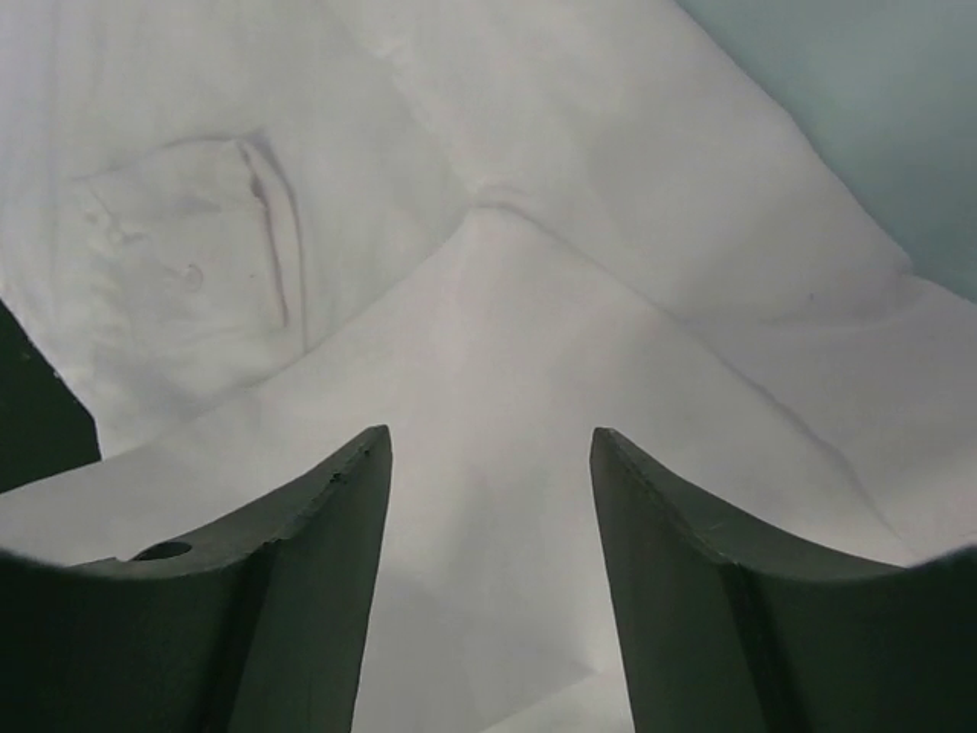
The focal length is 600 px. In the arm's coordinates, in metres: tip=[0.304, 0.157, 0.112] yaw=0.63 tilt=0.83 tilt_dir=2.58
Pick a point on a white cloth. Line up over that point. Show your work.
White cloth: pixel (635, 190)
Where the gripper would land: (570, 390)
Error right in the image ≈ 0.022 m
Error up in the image ≈ 0.071 m
Image right, in the arm's axes = (cos(yaw), sin(yaw)) = (cos(0.63), sin(0.63)) = (0.808, 0.589)
Image up, in the arm's axes = (-sin(yaw), cos(yaw)) = (-0.589, 0.808)
Move = error right × image right + error up × image up = 0.022 × (0.808, 0.589) + 0.071 × (-0.589, 0.808) = (-0.024, 0.070) m
Target = tip + move = (0.304, 0.157) + (-0.024, 0.070) = (0.280, 0.227) m
Distance to move = √((-0.024)² + 0.070²) = 0.074 m
Already lined up (within 0.02 m)? 0.074 ≥ 0.02, so no
